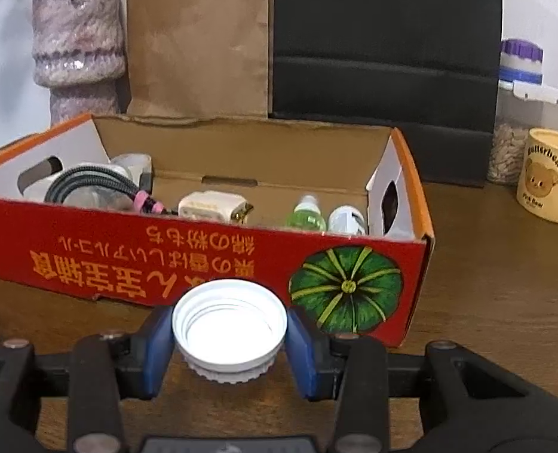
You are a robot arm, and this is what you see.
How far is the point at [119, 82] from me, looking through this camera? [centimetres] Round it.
approximately 60 centimeters

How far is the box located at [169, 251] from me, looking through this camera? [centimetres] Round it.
approximately 24 centimeters

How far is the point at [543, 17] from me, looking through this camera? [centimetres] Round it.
approximately 48 centimeters

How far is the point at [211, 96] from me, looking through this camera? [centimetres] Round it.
approximately 54 centimeters

